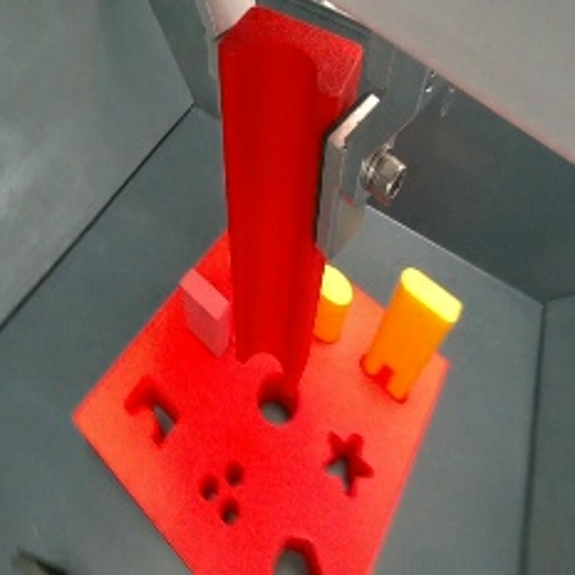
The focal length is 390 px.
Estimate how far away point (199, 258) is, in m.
0.442
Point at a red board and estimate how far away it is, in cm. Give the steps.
Location: (229, 487)
Endpoints: (83, 431), (422, 431)
Apparent span = 422 - 83 = 339 px
Physical span ≈ 27.3 cm
Depth = focal length * physical span / apparent span = 390 * 27.3 / 339 = 31.4 cm
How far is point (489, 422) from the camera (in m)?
0.380
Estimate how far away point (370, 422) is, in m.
0.320
